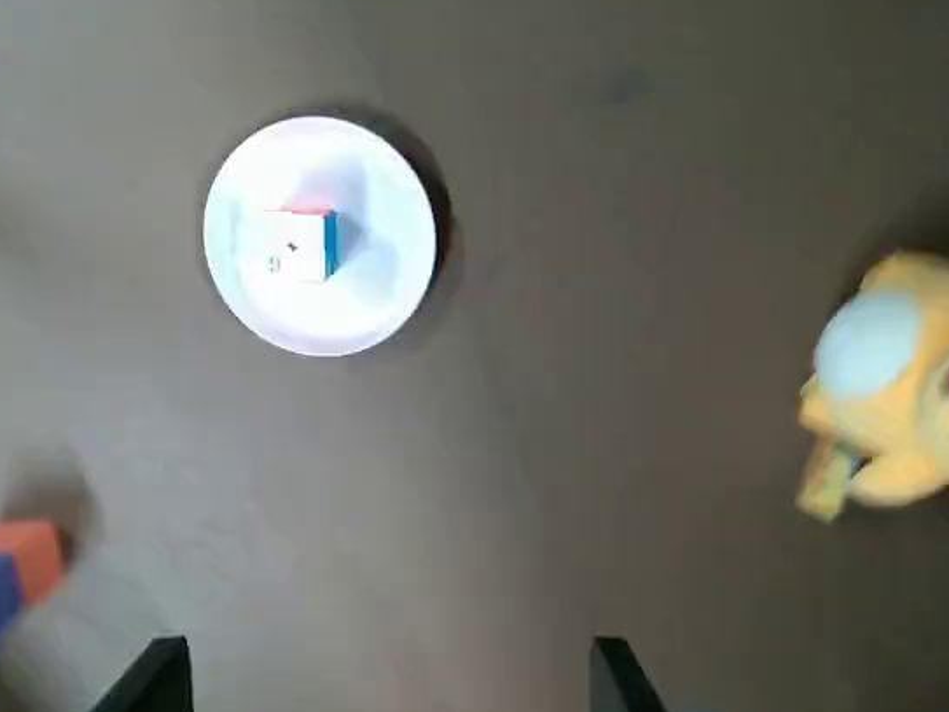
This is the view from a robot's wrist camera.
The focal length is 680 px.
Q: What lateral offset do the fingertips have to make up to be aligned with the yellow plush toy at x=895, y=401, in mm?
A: right: 323
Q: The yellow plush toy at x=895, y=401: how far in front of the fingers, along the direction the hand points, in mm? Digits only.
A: 309
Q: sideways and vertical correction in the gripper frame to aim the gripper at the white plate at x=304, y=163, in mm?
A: left: 92, then up: 195
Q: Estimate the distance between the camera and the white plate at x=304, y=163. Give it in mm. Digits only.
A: 516
